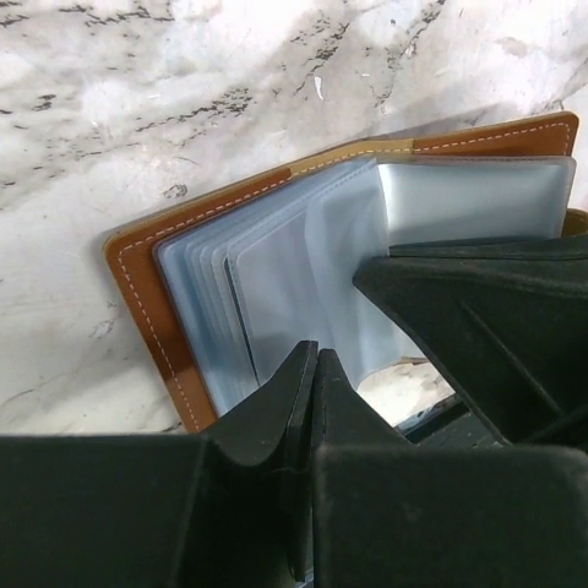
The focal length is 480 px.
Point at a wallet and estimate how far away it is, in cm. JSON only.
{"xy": [230, 276], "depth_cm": 13.4}
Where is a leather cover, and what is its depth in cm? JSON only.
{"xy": [542, 135], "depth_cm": 18.0}
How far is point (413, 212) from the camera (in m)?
0.165
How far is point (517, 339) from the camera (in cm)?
15.0
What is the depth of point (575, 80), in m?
0.211
